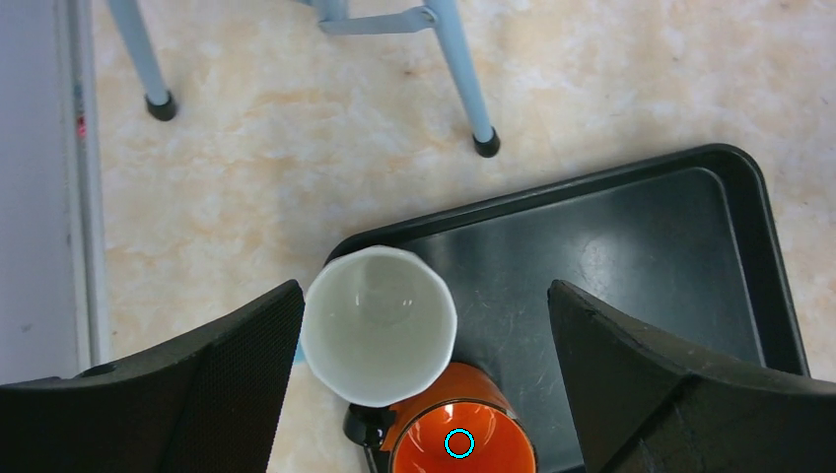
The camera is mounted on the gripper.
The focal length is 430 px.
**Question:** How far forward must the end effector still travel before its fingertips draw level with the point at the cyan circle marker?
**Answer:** 0.8 cm

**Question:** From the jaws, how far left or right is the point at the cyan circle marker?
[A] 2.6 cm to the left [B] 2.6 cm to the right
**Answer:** [B]

